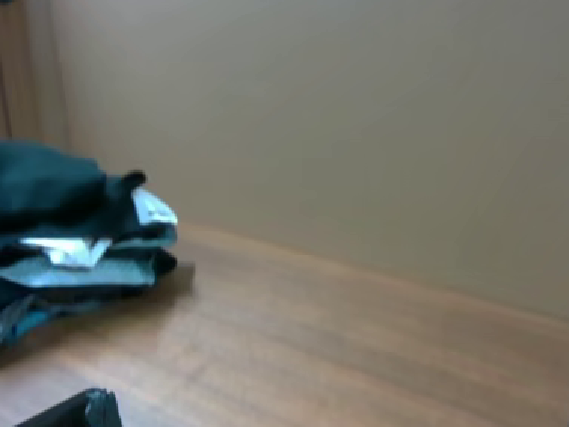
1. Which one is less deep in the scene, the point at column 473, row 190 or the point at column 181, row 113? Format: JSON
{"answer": "point at column 473, row 190"}
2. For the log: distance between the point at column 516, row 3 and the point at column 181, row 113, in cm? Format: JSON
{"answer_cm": 53.9}
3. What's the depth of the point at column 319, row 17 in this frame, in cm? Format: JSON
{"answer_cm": 65.7}
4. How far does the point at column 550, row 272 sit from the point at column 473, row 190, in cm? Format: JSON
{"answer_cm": 13.9}
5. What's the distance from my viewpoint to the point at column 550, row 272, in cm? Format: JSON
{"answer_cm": 56.7}
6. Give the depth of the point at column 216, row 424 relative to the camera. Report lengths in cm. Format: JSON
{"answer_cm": 42.2}
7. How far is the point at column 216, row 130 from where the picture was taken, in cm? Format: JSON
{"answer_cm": 81.4}
